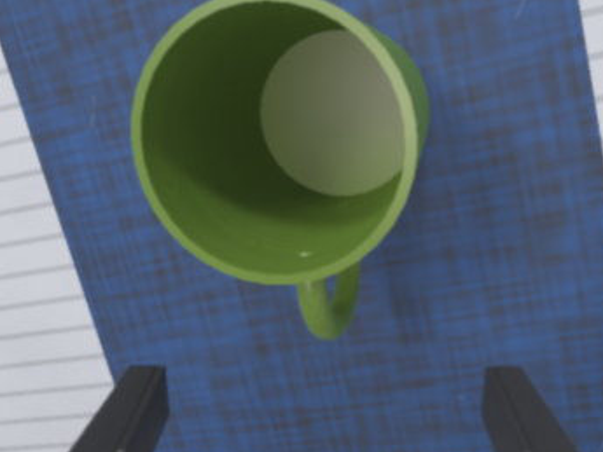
Depth-wise, how much farther is the surface at 373,330 than the surface at 479,30?
[a] 5 cm
[b] 3 cm
[c] 8 cm
[d] 12 cm
a
Depth-wise, how much farther is the surface at 280,407 than the mug near 280,142?
[a] 4 cm
[b] 9 cm
a
What's the spatial distance between the mug near 280,142 and the surface at 280,407?
[a] 5 cm
[b] 3 cm
[c] 14 cm
[d] 8 cm
c
